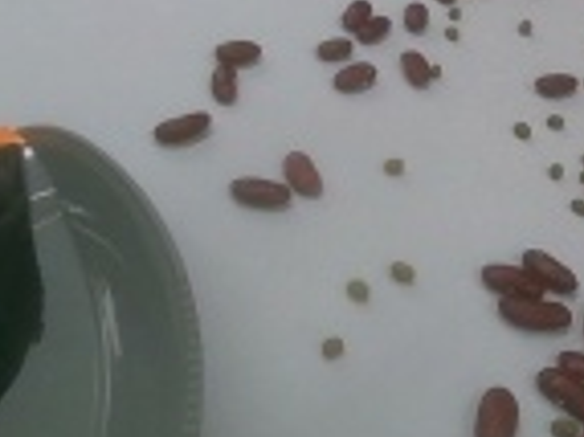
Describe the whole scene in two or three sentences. Many dark red, oval beans and some smaller, round greenish ones lie scattered over a pale surface, mostly toward the top and right. On the left is part of a shiny grey-green object with a curved, finely ridged edge. A dark shape with a bit of orange at its top overlaps that object at the left edge of the photo.
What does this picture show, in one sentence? Dark red beans and smaller round greenish beans or seeds are scattered on a pale surface beside a curved, grey-green object.
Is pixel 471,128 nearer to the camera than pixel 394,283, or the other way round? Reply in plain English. Between pixel 394,283 and pixel 471,128, the one that comes first in depth is pixel 394,283.
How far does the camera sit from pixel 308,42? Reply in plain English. Pixel 308,42 appears at a camera distance of 11.6 inches.
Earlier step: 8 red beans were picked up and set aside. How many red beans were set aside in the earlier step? 8 red beans
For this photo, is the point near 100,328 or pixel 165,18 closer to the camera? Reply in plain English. Between the point near 100,328 and pixel 165,18, the one closer to the camera is the point near 100,328.
